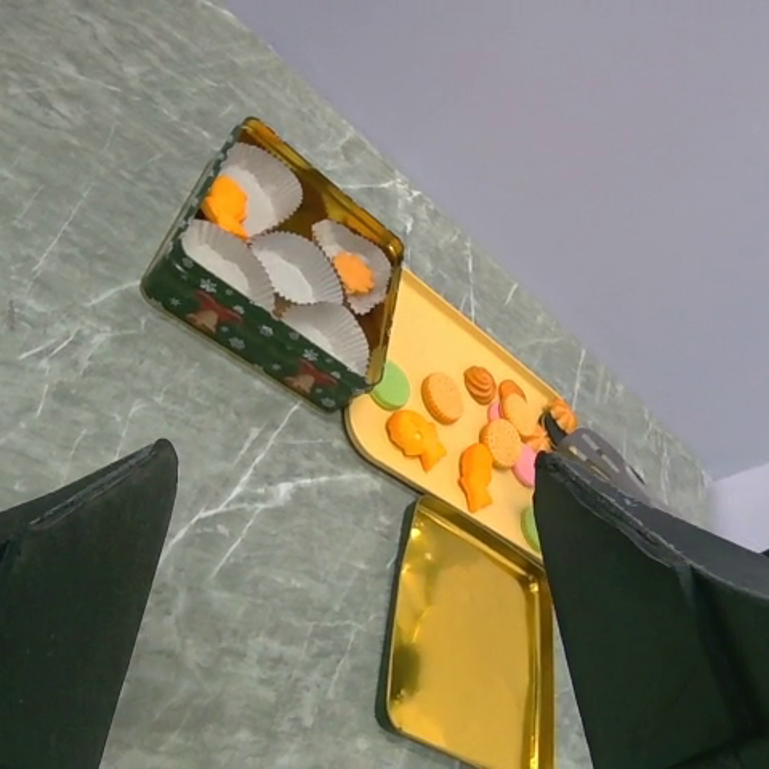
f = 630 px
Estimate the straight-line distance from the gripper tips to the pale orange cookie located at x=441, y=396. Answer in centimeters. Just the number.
42.5

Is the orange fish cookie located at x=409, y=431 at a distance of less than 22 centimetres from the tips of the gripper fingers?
No.

